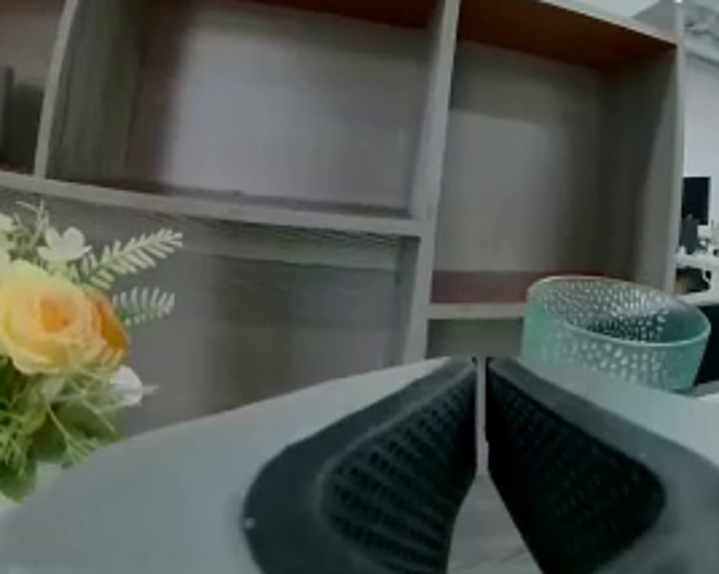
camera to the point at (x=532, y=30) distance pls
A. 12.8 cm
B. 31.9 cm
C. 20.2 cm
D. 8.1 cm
B
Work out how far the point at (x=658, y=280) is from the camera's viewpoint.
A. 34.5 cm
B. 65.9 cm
A
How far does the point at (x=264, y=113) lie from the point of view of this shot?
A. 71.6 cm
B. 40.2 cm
B
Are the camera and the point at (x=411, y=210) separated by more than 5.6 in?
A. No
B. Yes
B
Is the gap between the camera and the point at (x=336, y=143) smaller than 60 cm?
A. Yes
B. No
A
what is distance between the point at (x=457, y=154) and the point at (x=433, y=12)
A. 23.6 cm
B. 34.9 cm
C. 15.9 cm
C
